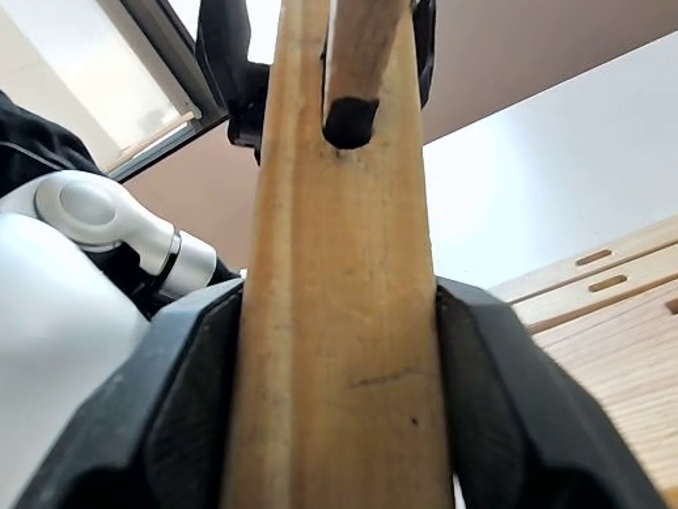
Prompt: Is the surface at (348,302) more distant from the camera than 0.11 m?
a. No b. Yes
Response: a.

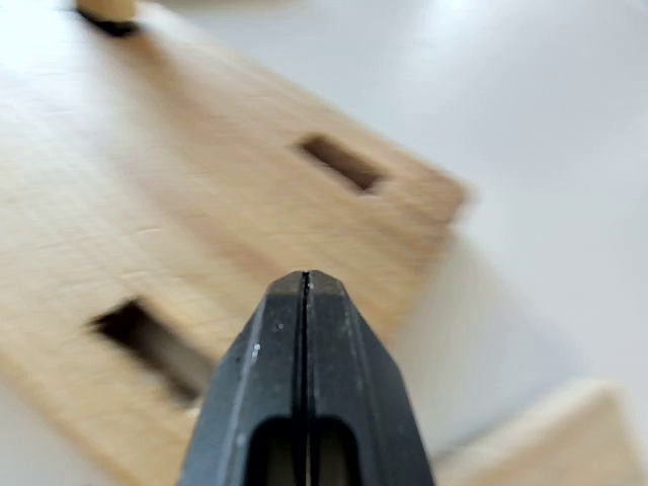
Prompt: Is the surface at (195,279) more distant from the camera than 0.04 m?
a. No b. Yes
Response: b.

